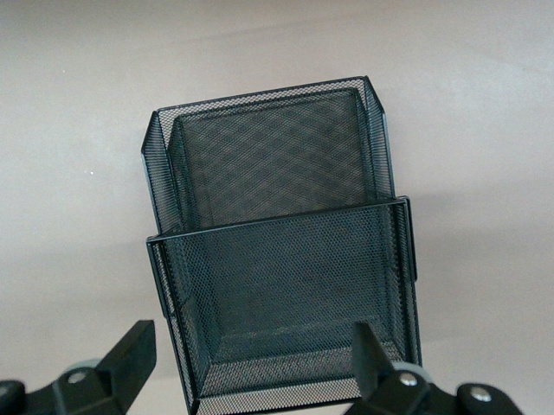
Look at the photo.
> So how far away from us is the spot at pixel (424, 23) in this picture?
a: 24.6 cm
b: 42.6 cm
b
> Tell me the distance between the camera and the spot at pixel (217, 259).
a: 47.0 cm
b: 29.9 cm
a
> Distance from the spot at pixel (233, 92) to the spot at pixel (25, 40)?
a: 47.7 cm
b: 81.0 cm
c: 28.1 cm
c
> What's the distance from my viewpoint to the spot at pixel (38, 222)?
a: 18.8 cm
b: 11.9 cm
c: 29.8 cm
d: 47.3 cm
d
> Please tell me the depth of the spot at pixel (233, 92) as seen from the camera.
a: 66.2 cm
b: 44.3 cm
b
